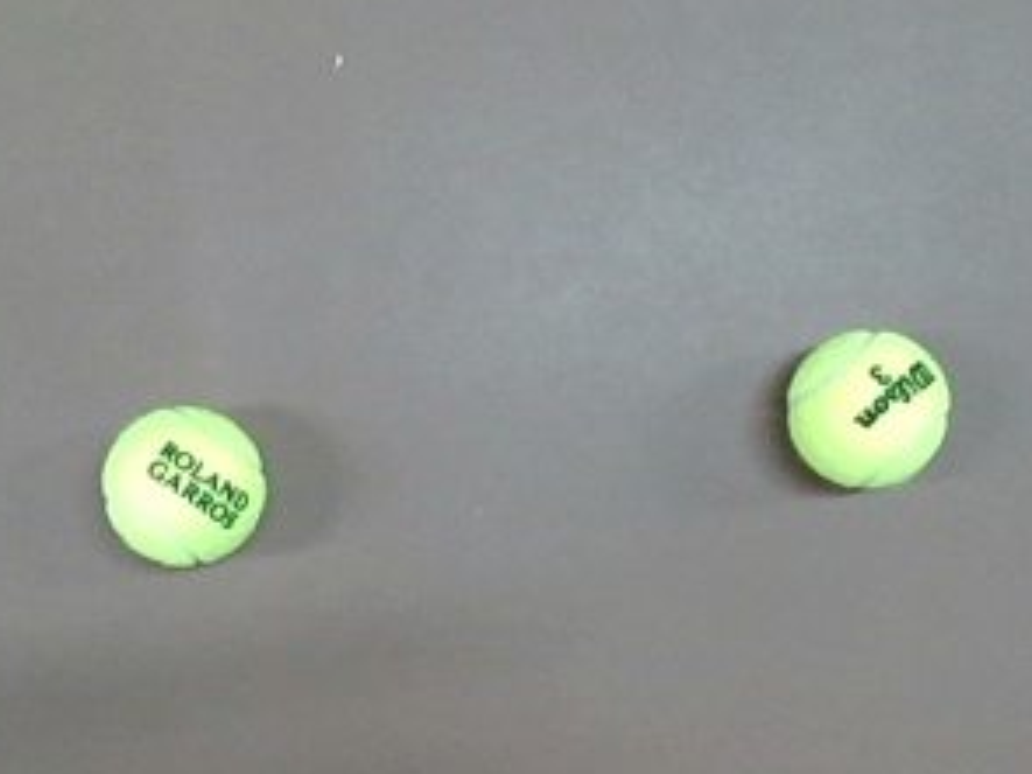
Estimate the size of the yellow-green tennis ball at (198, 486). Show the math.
True size ≈ 6.5 cm
Edges: (103, 486), (264, 486)
Apparent size = 264 − 103 = 161 px
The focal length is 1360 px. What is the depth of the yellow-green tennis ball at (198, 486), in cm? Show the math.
Depth = focal length × true size ÷ apparent size = 1360 × 6.5 ÷ 161 = 54.9 cm
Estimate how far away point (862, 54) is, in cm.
60.6
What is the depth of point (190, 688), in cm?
62.3
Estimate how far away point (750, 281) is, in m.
0.61
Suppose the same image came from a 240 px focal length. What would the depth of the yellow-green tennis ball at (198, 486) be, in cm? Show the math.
Depth = focal length × true size ÷ apparent size = 240 × 6.5 ÷ 161 = 9.7 cm
